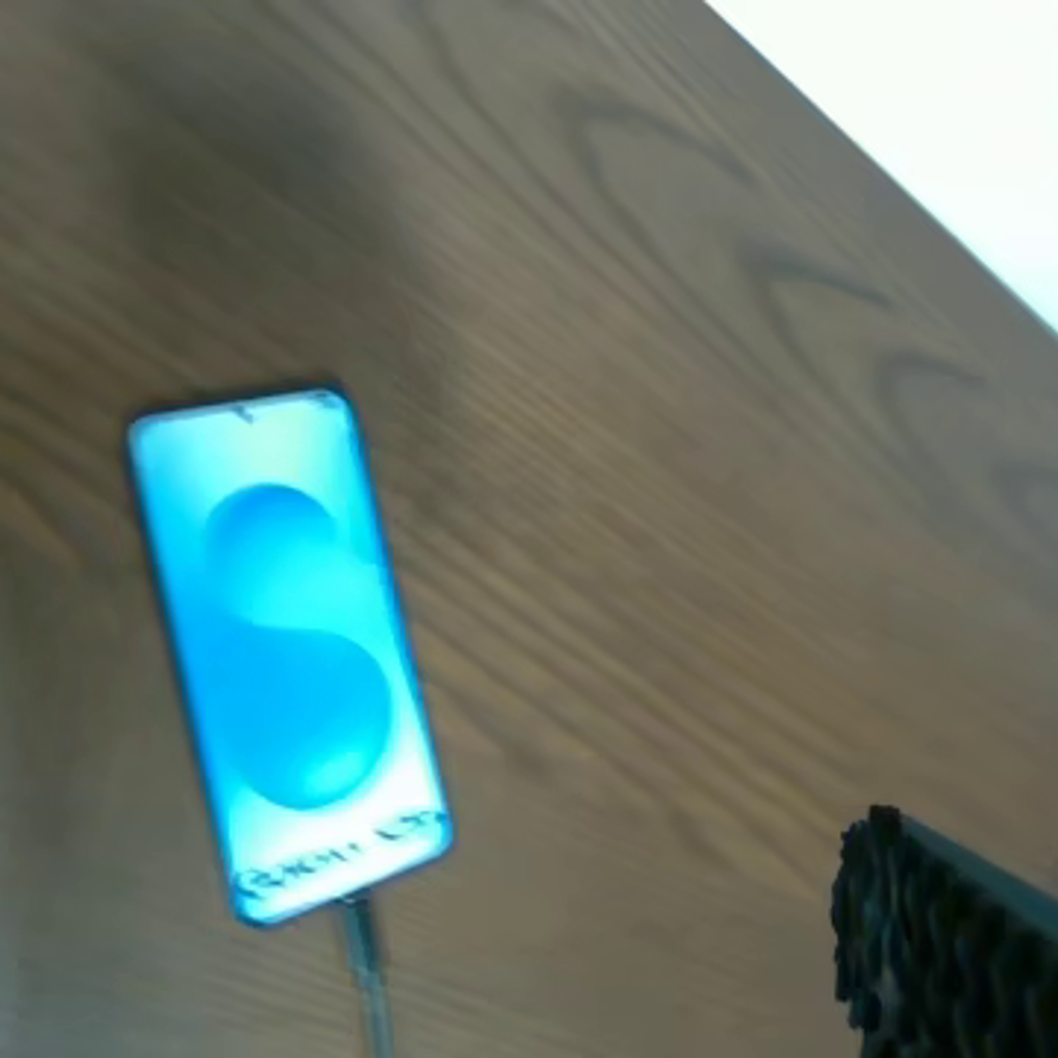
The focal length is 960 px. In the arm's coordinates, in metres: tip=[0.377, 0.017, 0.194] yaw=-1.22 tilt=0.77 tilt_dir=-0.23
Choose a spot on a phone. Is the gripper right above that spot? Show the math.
Phone: pixel (324, 792)
Going straight down, the gripper lands at: (61, 751)
Gap right in the picture ~ 0.076 m
Gap up in the picture ~ -0.013 m
Picture right, in the arm's axes = (cos(yaw), sin(yaw)) = (cos(-1.22), sin(-1.22)) = (0.344, -0.939)
Picture up, in the arm's axes = (-sin(yaw), cos(yaw)) = (0.939, 0.344)
Move = gap right * picture right + gap up * picture up = 0.076 * (0.344, -0.939) + (-0.013) * (0.939, 0.344) = (0.014, -0.076) m
Goal = tip + move = (0.377, 0.017) + (0.014, -0.076) = (0.391, -0.059) m
Length of the move = sqrt(0.014**2 + (-0.076)**2) = 0.077 m
Lined up (within 0.02 m)? 0.077 >= 0.02, so no
